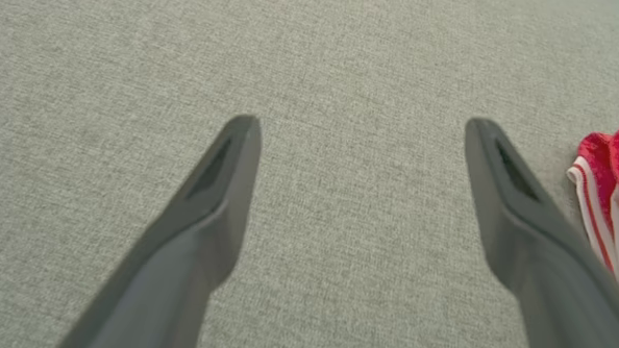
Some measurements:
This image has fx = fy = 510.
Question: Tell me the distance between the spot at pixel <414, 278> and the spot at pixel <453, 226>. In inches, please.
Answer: 1.3

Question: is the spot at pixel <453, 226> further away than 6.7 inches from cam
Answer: Yes

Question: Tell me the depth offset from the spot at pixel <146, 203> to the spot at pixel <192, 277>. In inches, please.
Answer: -5.0

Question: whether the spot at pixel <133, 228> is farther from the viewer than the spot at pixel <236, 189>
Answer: Yes

